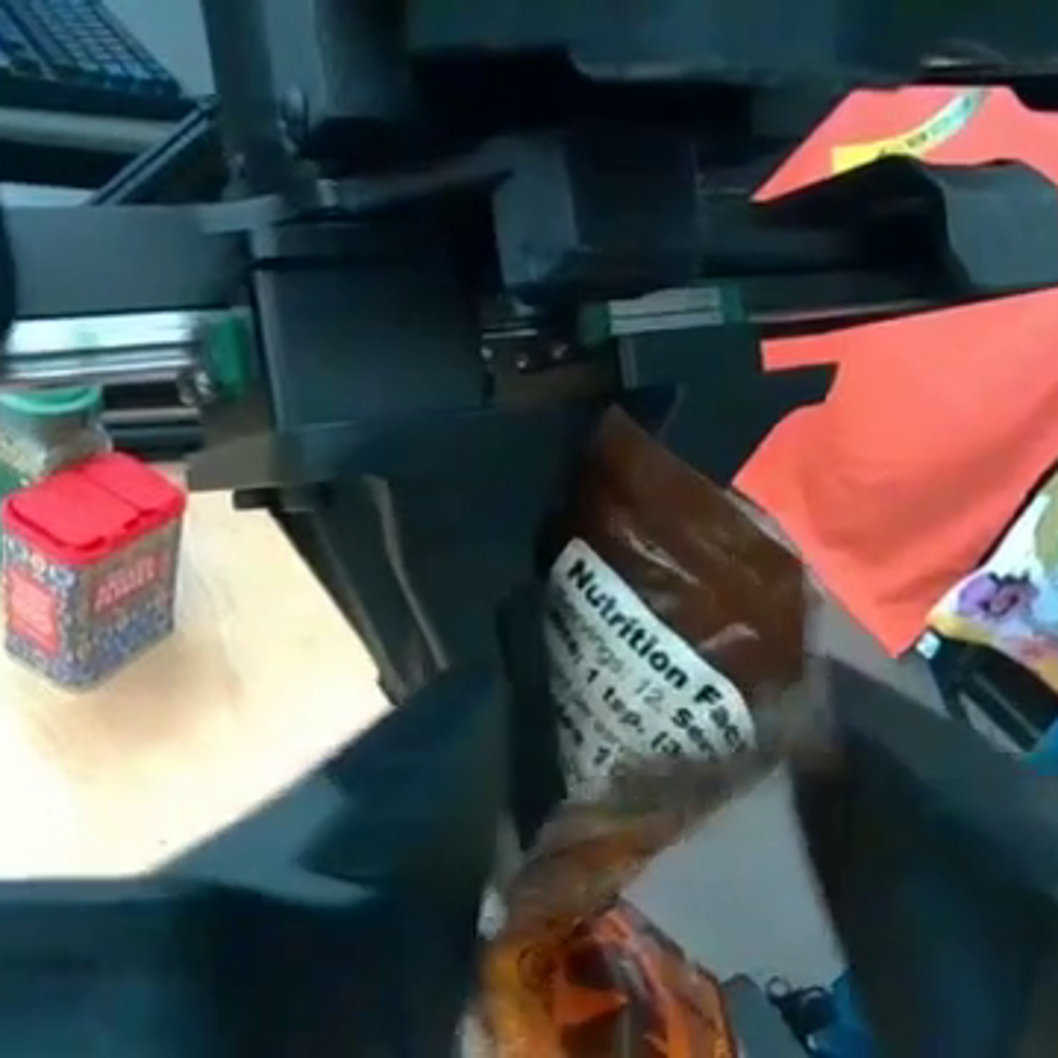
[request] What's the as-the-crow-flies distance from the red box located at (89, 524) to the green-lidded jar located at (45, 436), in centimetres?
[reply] About 4.8 cm.
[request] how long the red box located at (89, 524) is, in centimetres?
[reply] It measures roughly 9.7 cm.
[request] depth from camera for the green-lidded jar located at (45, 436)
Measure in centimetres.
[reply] I'd estimate 39.6 cm.
